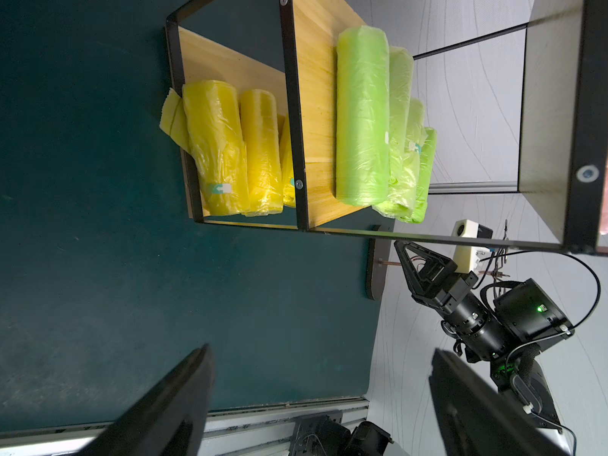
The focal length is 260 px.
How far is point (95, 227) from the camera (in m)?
0.232
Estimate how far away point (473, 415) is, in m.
0.071
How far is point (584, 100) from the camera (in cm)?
10.7
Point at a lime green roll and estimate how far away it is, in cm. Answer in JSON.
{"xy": [397, 208], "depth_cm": 29.7}
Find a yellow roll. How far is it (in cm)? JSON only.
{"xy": [209, 97], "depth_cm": 25.0}
